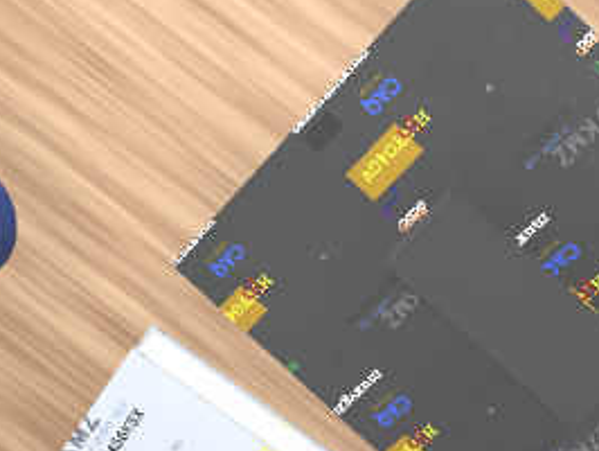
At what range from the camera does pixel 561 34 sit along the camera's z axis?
1.071 feet

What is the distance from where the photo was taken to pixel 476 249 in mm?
326

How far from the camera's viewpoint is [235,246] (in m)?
0.36

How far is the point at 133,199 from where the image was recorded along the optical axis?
1.230 ft

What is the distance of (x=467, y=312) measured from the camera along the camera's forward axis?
33.2cm

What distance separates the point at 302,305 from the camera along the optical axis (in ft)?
1.19
